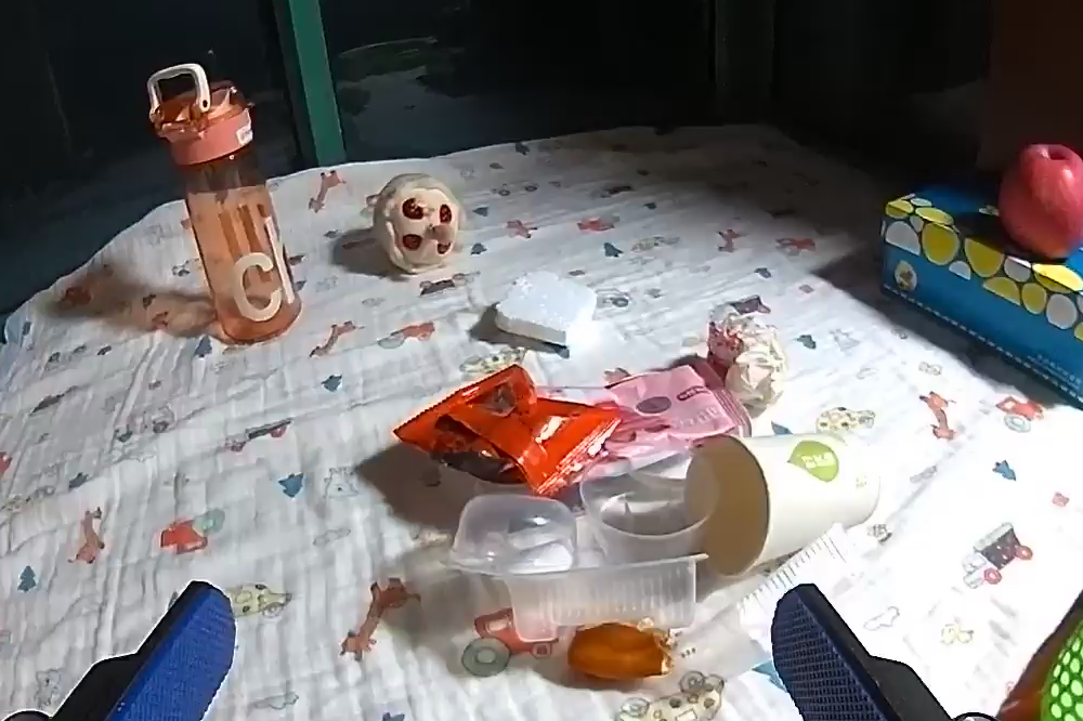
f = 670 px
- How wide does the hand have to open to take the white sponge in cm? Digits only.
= 6.7
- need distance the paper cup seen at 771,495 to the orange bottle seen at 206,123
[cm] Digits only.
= 43.2
